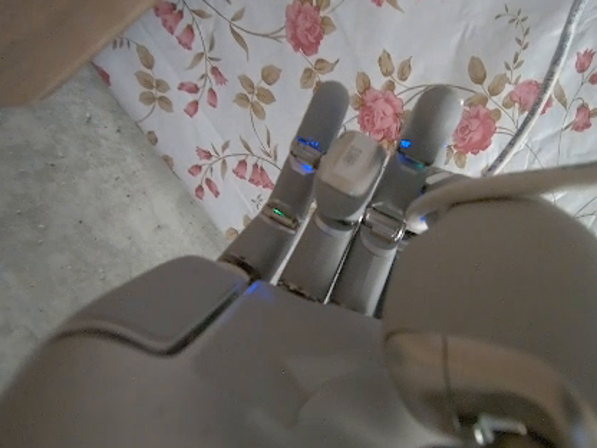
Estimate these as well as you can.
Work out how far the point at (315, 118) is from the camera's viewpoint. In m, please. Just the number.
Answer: 0.120
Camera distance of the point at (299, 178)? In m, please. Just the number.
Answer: 0.122
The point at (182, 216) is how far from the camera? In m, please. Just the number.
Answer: 0.586
